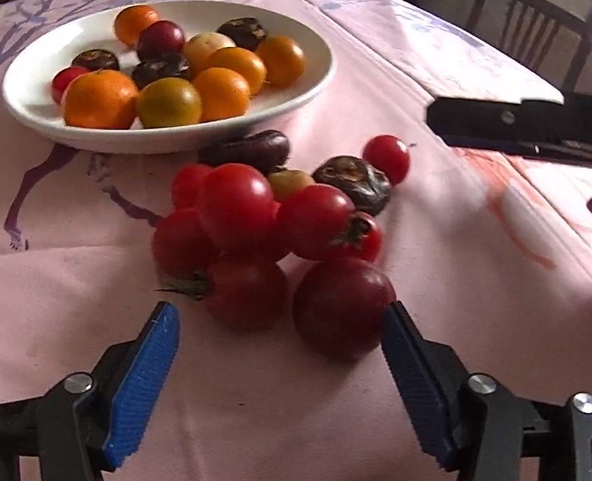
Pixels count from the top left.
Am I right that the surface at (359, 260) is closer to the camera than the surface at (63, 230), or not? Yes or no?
yes
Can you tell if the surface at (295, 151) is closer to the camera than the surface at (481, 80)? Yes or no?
yes
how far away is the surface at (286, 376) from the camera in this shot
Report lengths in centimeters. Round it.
14 cm
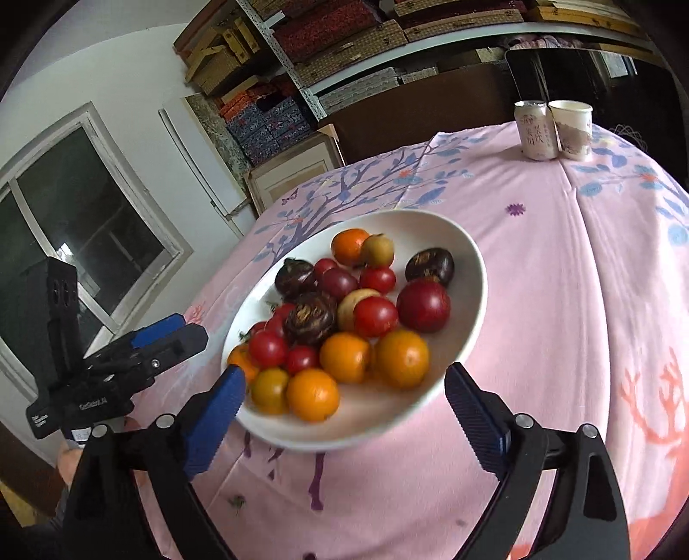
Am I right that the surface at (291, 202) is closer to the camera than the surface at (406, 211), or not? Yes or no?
no
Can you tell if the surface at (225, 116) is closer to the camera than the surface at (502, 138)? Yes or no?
no
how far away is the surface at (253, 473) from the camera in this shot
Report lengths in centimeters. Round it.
17 cm
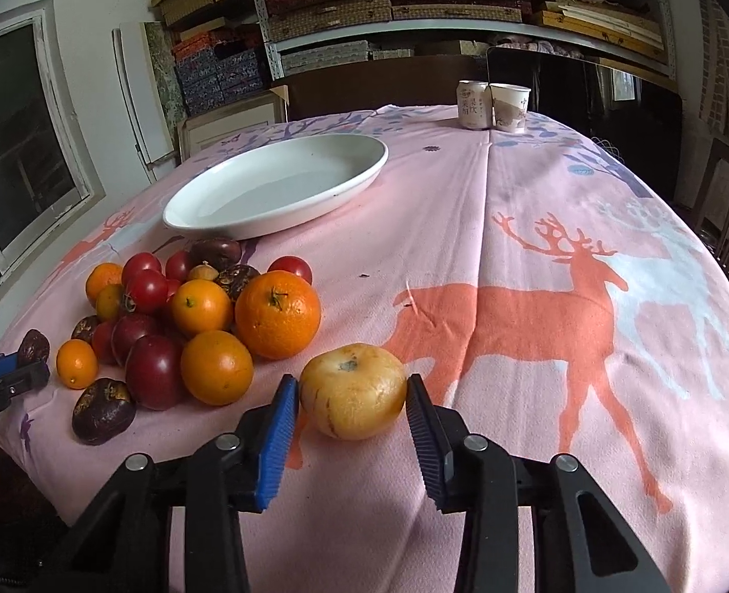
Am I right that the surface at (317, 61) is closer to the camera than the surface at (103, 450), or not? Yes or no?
no
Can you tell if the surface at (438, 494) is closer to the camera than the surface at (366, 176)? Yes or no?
yes
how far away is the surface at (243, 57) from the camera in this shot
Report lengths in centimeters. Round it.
115 cm
